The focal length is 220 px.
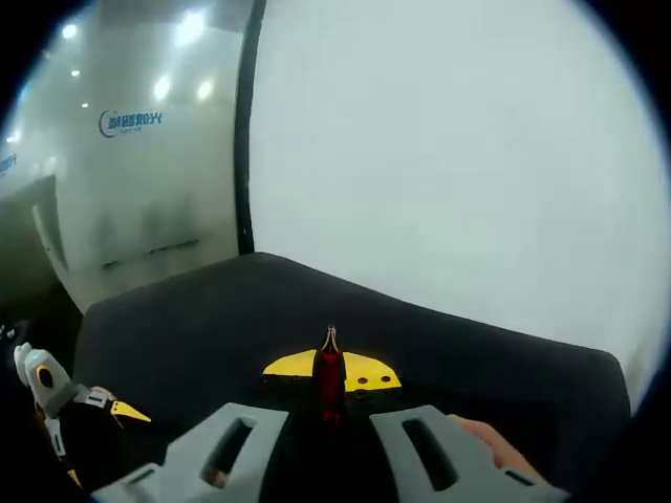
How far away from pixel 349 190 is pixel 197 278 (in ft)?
1.642

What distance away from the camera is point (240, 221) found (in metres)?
0.821

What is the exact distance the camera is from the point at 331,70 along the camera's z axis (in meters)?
0.436

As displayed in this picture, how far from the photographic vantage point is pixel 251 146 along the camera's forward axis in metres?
0.729

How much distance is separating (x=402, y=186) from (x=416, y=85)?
8.80 inches

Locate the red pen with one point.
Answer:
(330, 351)

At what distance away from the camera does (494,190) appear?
11.92 inches

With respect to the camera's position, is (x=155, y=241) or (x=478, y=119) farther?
(x=155, y=241)

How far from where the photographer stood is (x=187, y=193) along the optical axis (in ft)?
2.082

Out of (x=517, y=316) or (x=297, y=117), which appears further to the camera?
(x=297, y=117)

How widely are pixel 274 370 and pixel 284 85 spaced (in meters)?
0.758

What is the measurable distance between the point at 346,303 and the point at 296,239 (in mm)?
289

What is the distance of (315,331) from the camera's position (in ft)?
1.231

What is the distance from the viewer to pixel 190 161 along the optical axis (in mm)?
611

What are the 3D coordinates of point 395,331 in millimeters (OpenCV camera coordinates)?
(112, 144, 368)

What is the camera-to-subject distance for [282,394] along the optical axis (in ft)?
0.217

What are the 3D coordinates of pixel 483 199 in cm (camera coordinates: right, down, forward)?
(26.8, -9.2, 32.1)
